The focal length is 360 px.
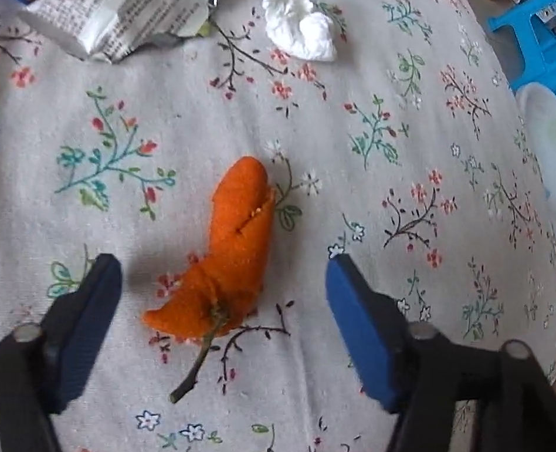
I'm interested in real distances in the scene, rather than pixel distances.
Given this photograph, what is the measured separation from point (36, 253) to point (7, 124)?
5.2 centimetres

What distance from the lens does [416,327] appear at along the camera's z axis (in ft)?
0.279

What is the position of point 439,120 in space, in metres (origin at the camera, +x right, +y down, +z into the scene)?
(0.103, -0.061, 0.202)

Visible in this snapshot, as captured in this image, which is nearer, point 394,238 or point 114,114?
point 114,114

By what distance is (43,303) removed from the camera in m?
0.107

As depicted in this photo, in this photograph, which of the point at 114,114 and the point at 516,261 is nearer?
the point at 114,114

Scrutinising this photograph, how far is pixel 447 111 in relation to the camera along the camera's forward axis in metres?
0.208

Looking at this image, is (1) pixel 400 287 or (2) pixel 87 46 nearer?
(2) pixel 87 46

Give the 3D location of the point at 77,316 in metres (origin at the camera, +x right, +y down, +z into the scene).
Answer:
(-0.047, 0.024, 0.077)

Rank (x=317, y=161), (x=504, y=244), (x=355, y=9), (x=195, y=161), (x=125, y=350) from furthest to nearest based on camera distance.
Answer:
(x=504, y=244)
(x=355, y=9)
(x=317, y=161)
(x=195, y=161)
(x=125, y=350)

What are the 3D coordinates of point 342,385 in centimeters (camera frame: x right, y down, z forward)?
(3.1, 7.2, 15.0)

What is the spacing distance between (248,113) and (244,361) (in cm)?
10.3

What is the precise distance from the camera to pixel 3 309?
0.325 feet

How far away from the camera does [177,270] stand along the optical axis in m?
0.130

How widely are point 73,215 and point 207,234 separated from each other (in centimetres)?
5.1

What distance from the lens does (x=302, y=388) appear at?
143mm

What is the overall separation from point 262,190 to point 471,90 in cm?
19.3

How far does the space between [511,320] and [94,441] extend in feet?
0.813

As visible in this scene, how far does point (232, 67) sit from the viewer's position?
5.94 inches

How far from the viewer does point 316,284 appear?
0.498 feet

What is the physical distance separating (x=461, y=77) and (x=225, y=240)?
21.3cm

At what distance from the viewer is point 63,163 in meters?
0.116

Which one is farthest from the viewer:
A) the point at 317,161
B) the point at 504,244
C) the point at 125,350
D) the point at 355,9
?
the point at 504,244
